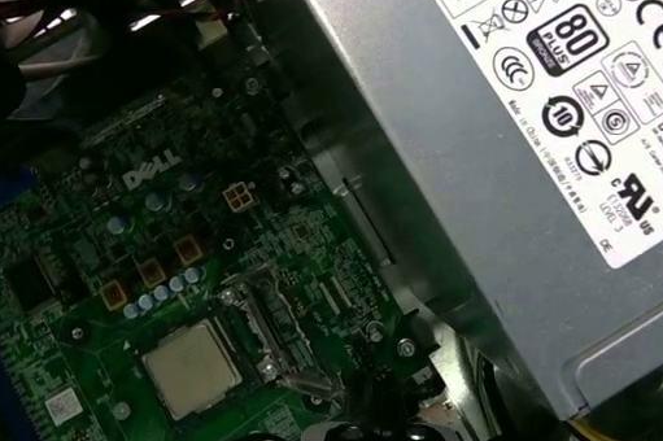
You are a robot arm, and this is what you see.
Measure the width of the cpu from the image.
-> 32 mm.
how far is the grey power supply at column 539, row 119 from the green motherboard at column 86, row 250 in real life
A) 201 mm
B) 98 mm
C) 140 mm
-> A
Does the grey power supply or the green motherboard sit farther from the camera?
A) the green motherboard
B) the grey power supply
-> A
